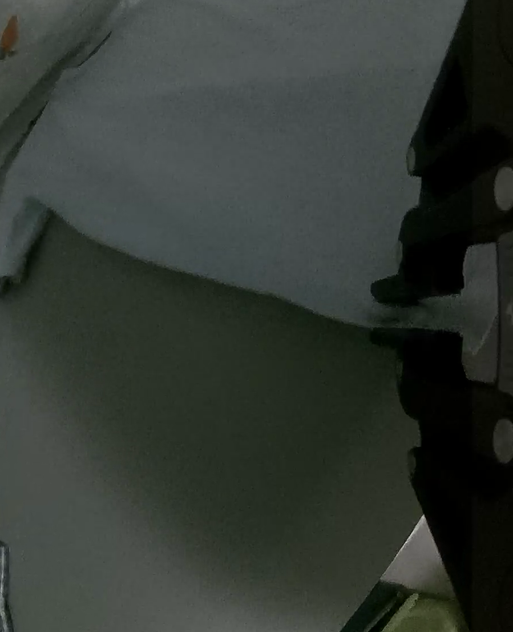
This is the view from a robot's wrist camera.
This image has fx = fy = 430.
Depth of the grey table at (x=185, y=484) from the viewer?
around 19.7 centimetres

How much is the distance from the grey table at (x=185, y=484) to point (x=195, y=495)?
around 0.8 centimetres

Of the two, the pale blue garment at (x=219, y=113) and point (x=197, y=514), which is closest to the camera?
point (x=197, y=514)

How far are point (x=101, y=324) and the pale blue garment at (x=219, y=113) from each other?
around 17.6 centimetres

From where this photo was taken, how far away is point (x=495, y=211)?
around 5.9 centimetres

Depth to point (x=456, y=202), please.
around 7.2 centimetres

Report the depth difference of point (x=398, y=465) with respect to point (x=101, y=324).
around -10.7 centimetres

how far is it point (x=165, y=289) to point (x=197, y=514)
around 12.8 centimetres

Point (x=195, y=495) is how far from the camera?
around 19.3 centimetres

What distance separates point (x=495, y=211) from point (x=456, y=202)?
around 1.4 centimetres

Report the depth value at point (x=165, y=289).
around 24.7 centimetres

